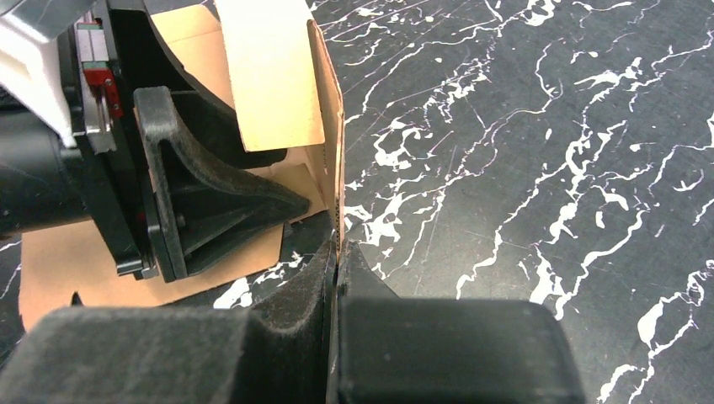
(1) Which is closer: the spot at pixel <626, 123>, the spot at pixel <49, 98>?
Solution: the spot at pixel <49, 98>
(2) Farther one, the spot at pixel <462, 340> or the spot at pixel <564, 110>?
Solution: the spot at pixel <564, 110>
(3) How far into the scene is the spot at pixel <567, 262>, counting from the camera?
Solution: 21.9 centimeters
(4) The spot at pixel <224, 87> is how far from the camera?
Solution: 28.0 centimeters
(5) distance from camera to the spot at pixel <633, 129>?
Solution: 26.0 centimeters
